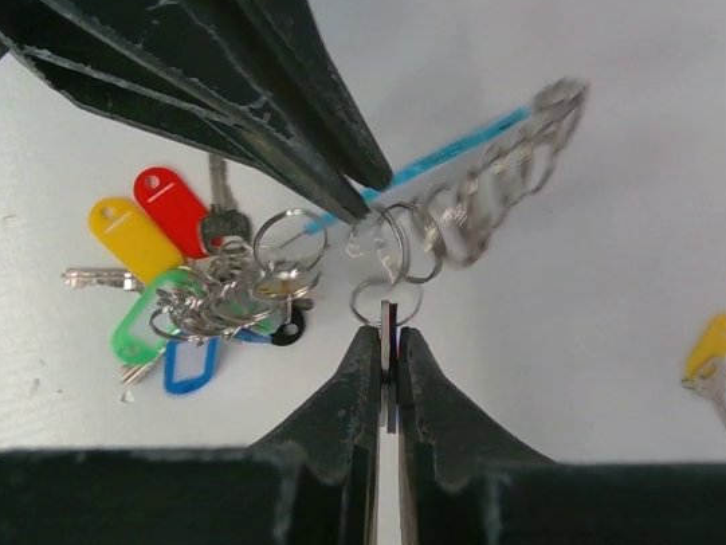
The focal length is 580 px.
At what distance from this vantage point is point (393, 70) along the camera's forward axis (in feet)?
0.97

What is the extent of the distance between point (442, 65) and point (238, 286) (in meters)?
0.15

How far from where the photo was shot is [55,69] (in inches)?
5.40

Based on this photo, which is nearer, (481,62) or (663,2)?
(481,62)

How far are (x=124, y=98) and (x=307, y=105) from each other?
53mm

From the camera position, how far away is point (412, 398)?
96mm

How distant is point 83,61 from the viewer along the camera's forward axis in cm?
12.5

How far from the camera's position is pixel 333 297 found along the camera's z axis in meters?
0.29

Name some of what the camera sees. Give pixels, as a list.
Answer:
- keyring (487, 177)
- small split ring (415, 304)

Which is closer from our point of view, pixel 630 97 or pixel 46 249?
pixel 46 249

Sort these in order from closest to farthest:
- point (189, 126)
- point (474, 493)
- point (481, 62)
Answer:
point (474, 493) < point (189, 126) < point (481, 62)

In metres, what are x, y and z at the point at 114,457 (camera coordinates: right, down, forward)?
(-0.015, 0.011, 0.035)

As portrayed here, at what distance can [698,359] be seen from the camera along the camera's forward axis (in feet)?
1.10

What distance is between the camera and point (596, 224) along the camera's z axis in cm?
32.1

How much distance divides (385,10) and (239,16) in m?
0.21

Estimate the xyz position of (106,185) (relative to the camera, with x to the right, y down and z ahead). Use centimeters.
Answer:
(-11.7, -4.0, 27.0)

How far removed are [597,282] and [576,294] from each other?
1.5 cm

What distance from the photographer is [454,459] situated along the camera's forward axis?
70mm
